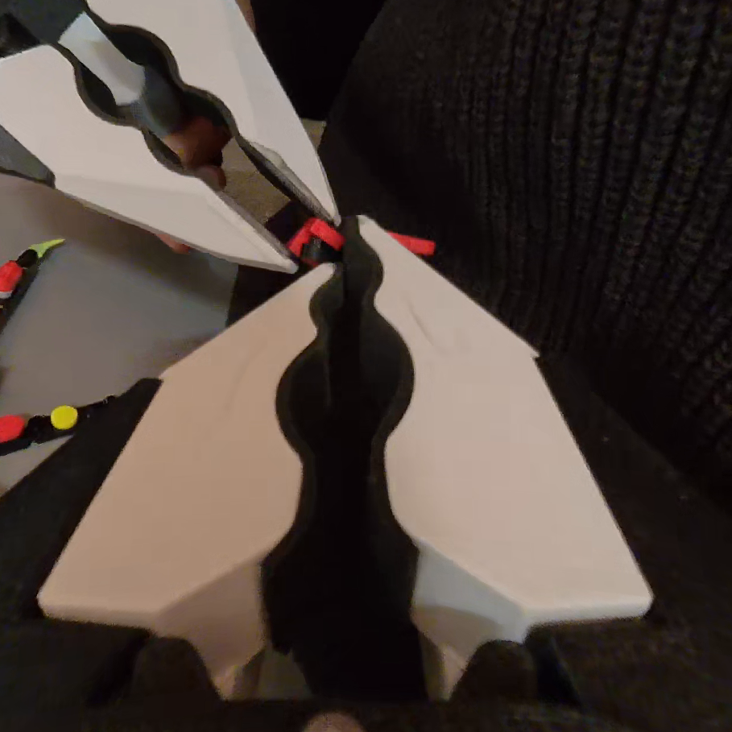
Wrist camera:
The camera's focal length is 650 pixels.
**Question:** Give me the range from the camera to the spot at pixel <47, 598>. A rough figure will do. Write numbers in words.
**Answer:** Seven centimetres

**Question:** Tell me which of the spot at pixel <121, 154> and the spot at pixel <229, 276> sits nearer to the lens.
**Answer:** The spot at pixel <121, 154>

**Question:** Can you measure the spot at pixel <121, 154> to the spot at pixel <229, 276>? A rough figure will do. Write numbers in words.
**Answer:** Fourteen centimetres

